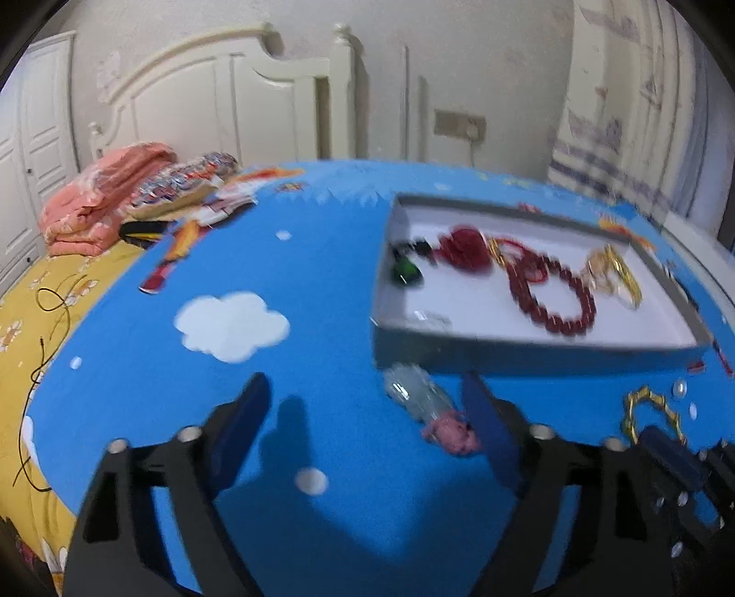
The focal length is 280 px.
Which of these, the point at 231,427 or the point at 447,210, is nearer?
the point at 231,427

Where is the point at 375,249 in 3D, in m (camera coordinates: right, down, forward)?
(0.007, -0.045, 0.236)

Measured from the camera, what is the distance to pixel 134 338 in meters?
0.16

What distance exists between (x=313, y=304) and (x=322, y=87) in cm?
88.9

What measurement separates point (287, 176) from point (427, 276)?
31.0 centimetres

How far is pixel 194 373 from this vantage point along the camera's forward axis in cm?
13.9

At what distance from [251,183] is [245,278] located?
0.829 feet

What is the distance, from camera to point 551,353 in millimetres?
116

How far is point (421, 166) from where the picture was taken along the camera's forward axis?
0.44 m

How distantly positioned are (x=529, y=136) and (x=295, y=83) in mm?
812

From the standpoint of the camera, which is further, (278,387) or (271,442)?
(278,387)

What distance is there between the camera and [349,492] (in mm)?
96

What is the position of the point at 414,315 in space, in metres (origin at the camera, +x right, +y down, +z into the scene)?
(0.029, 0.008, 0.170)

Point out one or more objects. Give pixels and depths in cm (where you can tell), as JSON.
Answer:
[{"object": "folded pink blanket", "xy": [106, 198]}, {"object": "white headboard", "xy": [257, 92], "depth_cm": 73.7}, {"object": "black cable", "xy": [69, 315]}, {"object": "patterned cushion", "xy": [184, 179], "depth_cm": 58.2}]

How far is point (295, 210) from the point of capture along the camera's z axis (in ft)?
1.00

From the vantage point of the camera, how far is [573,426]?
108 mm

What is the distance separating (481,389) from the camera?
0.308 feet

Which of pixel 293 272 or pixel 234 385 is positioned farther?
pixel 293 272
